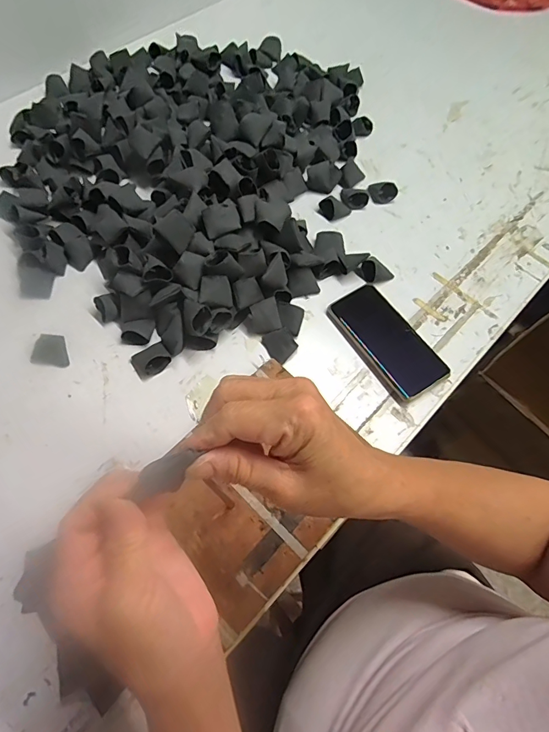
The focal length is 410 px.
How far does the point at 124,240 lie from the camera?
0.546 metres

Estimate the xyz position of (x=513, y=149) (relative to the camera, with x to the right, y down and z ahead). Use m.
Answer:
(0.402, -0.363, 0.689)

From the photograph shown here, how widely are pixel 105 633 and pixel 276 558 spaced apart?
0.238 metres

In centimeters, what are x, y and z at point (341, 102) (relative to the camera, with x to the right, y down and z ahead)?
(11.5, -45.3, 70.4)

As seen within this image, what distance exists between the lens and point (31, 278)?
0.545 meters

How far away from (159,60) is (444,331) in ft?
2.259

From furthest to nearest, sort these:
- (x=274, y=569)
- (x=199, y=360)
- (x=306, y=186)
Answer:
(x=306, y=186) > (x=199, y=360) > (x=274, y=569)

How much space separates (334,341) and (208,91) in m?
0.491

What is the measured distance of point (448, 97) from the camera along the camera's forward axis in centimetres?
72.8

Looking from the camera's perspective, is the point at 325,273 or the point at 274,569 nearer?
the point at 274,569

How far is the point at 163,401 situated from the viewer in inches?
19.19

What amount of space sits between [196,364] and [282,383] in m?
0.302

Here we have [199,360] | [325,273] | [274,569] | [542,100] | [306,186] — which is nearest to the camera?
[274,569]

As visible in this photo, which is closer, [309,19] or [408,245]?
[408,245]

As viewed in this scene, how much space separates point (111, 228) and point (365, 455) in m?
0.464

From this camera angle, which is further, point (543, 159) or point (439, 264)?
point (543, 159)

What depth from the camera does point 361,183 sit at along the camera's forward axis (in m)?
0.654

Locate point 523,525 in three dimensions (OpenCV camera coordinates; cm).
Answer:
(17.5, 11.2, 28.8)

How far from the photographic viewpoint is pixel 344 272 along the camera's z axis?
563 mm

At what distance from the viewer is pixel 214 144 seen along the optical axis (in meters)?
0.571

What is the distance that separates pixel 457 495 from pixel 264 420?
155 millimetres

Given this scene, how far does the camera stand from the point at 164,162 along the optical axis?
608 mm

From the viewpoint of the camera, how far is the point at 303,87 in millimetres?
706
